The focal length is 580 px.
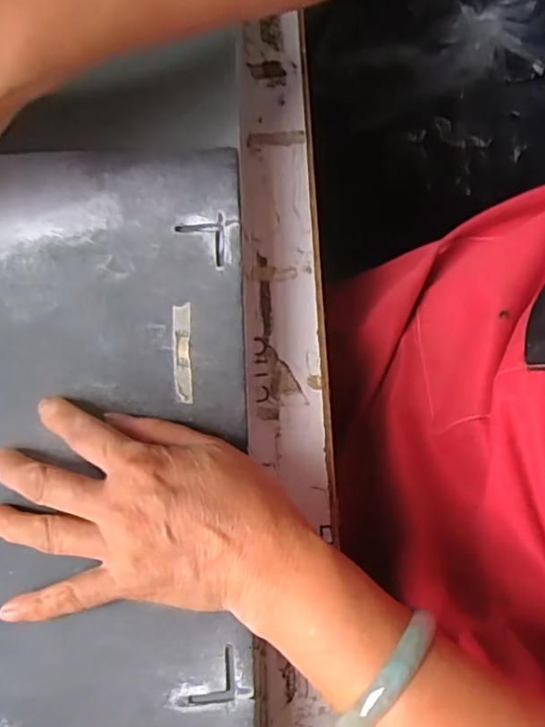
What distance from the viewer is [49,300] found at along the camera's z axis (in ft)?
1.144

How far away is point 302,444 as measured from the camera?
0.353 m

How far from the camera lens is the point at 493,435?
33.4 centimetres

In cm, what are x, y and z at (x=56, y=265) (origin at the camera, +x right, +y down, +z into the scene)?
(-11.5, -4.7, 35.4)

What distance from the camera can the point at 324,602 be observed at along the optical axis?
0.792 ft

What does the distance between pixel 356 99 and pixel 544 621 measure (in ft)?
2.189

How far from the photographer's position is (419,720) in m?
0.213

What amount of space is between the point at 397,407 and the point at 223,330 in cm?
14.6

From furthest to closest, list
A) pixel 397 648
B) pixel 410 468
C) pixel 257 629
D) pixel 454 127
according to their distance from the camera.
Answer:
pixel 454 127 → pixel 410 468 → pixel 257 629 → pixel 397 648

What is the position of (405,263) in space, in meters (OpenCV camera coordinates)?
(0.103, -0.068, 0.453)

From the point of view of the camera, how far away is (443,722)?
210mm

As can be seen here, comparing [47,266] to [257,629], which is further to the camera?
[47,266]

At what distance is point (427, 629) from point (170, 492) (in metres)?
0.132

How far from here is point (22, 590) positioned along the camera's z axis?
297 mm

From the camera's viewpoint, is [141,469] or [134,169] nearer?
[141,469]

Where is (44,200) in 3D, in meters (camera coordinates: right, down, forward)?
(-0.124, -0.084, 0.370)

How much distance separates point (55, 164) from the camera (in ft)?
1.242

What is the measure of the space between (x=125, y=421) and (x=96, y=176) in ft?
0.491

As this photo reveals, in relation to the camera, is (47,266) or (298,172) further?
(298,172)

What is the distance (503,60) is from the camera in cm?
77.6

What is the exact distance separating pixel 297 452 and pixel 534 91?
2.091ft

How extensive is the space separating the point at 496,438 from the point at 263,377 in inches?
5.76

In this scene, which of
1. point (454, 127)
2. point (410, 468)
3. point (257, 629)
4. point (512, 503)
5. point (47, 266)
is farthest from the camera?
point (454, 127)
